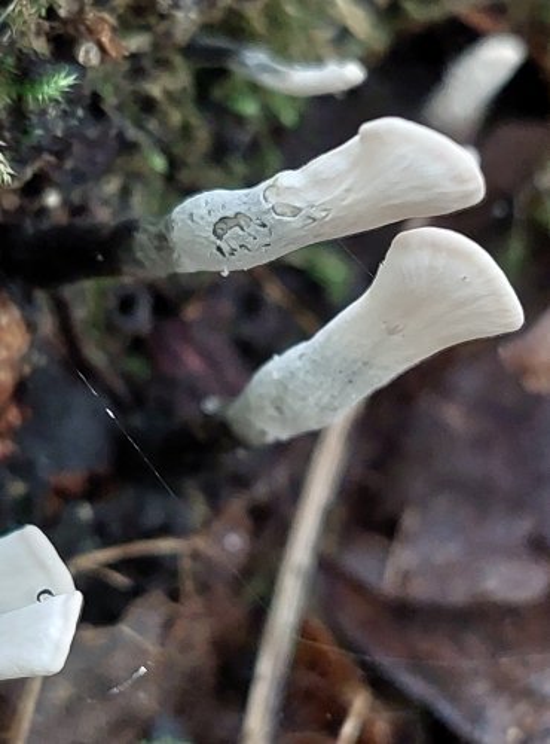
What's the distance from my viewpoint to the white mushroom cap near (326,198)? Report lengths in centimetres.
Estimated at 9 cm.
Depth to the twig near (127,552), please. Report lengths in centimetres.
Its depth is about 12 cm.
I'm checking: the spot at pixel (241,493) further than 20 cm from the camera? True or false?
False.
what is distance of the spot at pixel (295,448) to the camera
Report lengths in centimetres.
Somewhere near 12 cm.
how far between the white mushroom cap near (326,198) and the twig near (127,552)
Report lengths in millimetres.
Roughly 36 mm.
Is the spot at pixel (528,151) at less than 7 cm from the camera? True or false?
False.
